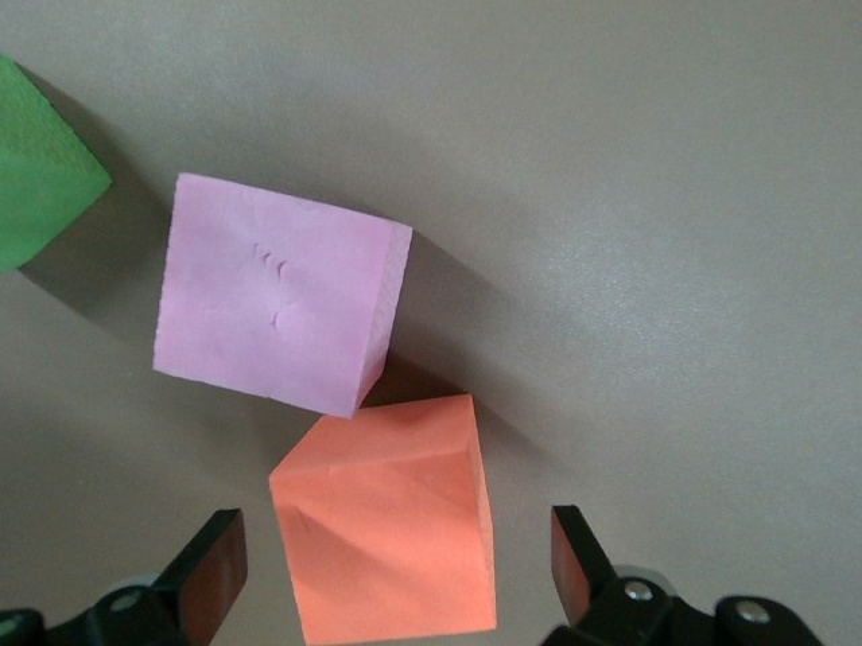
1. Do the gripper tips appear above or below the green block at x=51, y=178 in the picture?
below
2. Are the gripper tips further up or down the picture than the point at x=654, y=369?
down
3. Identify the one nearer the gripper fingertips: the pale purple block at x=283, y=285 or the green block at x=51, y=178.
pale purple block
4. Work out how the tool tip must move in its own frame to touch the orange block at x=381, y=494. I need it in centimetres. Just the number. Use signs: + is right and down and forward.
[-0.5, -0.9, -0.6]
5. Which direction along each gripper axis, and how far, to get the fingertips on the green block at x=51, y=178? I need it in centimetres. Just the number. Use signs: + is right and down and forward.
[-12.2, -10.8, 3.0]
